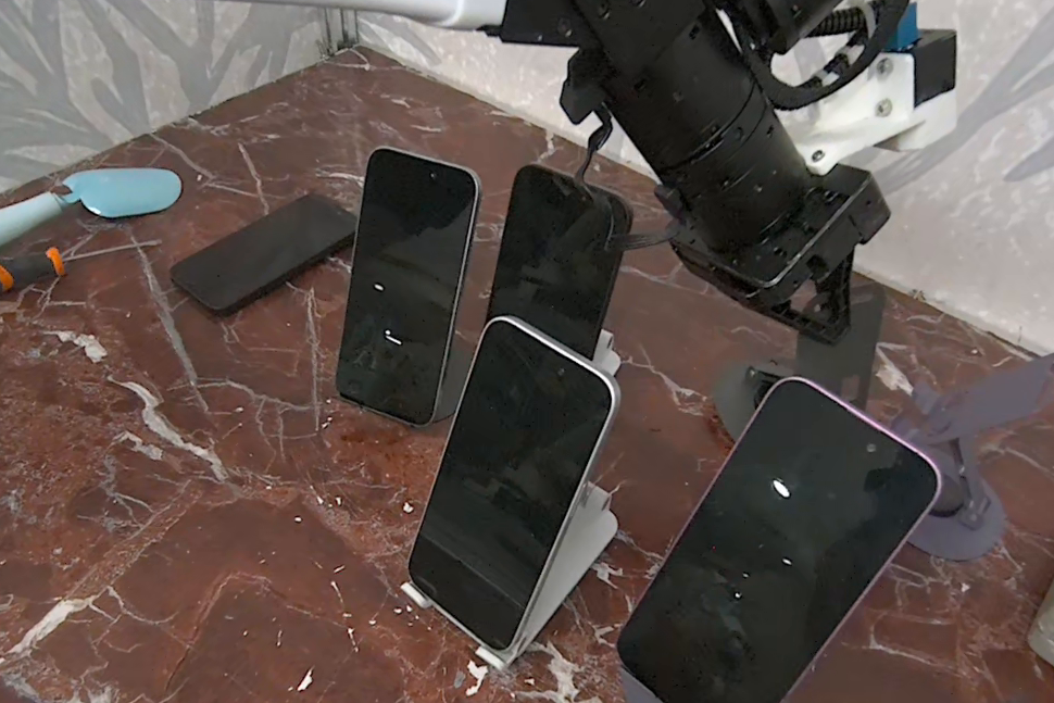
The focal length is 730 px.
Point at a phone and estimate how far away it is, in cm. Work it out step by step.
Location: (421, 196)
Edge pixels: (351, 277), (459, 297)
Apparent span = sqrt((459 - 351)^2 + (297 - 277)^2) = 110 px
Physical span: about 6.9 cm
Depth = focal length * physical span / apparent span = 730 * 6.9 / 110 = 45.8 cm
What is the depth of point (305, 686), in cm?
37.1
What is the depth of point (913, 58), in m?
0.34
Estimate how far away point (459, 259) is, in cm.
42.0
